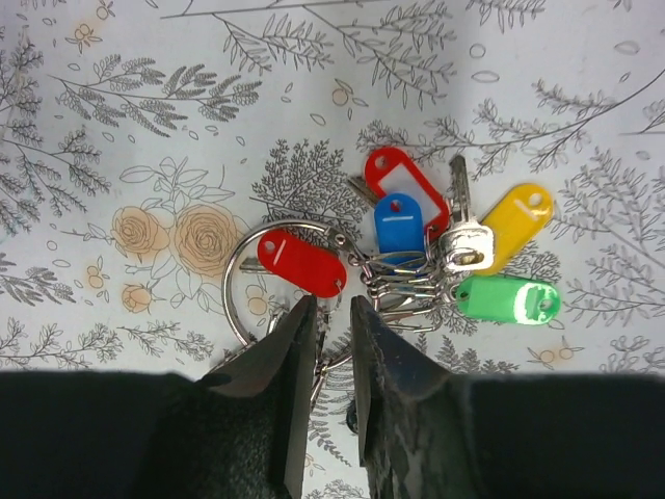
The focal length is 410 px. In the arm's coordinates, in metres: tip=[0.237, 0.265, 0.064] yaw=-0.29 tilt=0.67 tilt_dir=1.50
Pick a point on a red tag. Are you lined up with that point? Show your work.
Red tag: pixel (310, 267)
Where the gripper would land if lowered straight down: (354, 267)
Gap right in the image ≈ -0.022 m
Gap up in the image ≈ 0.000 m
Image right, in the arm's axes = (cos(yaw), sin(yaw)) = (cos(-0.29), sin(-0.29)) = (0.958, -0.286)
Image up, in the arm's axes = (-sin(yaw), cos(yaw)) = (0.286, 0.958)
Move = gap right × image right + gap up × image up = -0.022 × (0.958, -0.286) + 0.000 × (0.286, 0.958) = (-0.021, 0.006) m
Goal = tip + move = (0.237, 0.265) + (-0.021, 0.006) = (0.216, 0.271) m
Length of the move = √((-0.021)² + 0.006²) = 0.022 m
Lined up (within 0.02 m)? 0.022 ≥ 0.02, so no
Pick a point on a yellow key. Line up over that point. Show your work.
Yellow key: pixel (525, 210)
Where the gripper would land if lowered straight down: (354, 267)
Gap right in the image ≈ 0.078 m
Gap up in the image ≈ 0.029 m
Image right, in the arm's axes = (cos(yaw), sin(yaw)) = (cos(-0.29), sin(-0.29)) = (0.958, -0.286)
Image up, in the arm's axes = (-sin(yaw), cos(yaw)) = (0.286, 0.958)
Move = gap right × image right + gap up × image up = 0.078 × (0.958, -0.286) + 0.029 × (0.286, 0.958) = (0.083, 0.005) m
Goal = tip + move = (0.237, 0.265) + (0.083, 0.005) = (0.320, 0.270) m
Length of the move = √(0.083² + 0.005²) = 0.083 m
Lined up to begin with (within 0.02 m)? 0.083 ≥ 0.02, so no
